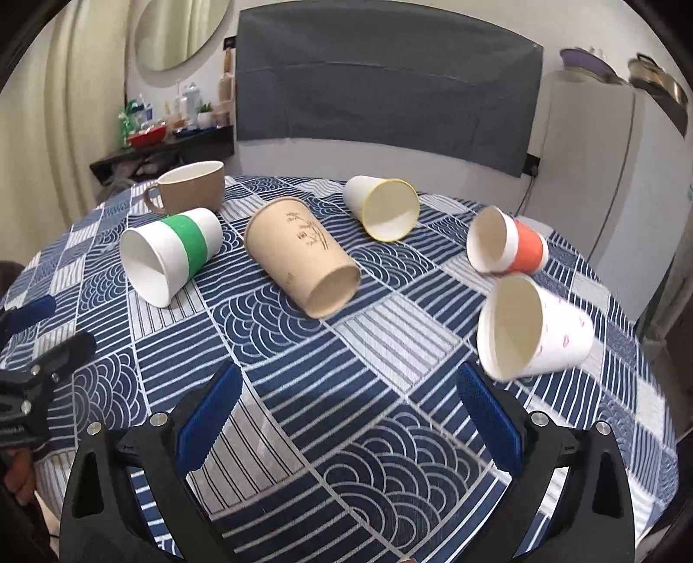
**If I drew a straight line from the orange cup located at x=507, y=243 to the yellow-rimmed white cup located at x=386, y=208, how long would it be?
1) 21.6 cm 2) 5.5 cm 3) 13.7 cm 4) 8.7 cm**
3

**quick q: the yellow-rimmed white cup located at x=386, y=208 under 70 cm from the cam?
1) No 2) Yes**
2

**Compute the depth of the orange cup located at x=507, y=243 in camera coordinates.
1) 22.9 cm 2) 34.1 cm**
1

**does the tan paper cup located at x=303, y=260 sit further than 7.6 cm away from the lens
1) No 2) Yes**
2

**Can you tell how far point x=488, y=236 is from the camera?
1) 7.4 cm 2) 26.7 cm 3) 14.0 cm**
2

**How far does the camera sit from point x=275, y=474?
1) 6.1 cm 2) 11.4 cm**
2

